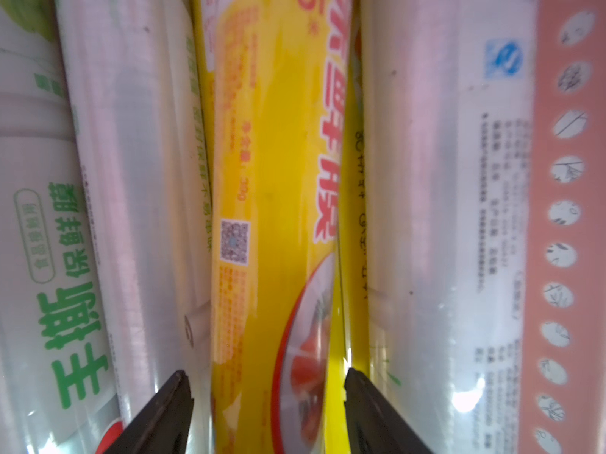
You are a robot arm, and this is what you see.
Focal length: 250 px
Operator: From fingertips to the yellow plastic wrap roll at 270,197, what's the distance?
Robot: The yellow plastic wrap roll at 270,197 is 2.6 in away.
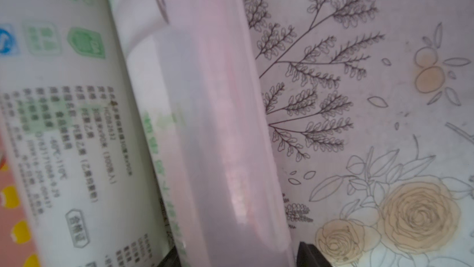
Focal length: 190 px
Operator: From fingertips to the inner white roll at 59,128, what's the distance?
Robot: The inner white roll at 59,128 is 3.6 in away.
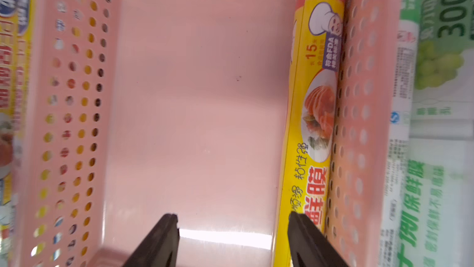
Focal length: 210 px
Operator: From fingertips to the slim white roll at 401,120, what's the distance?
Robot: The slim white roll at 401,120 is 5.5 in away.
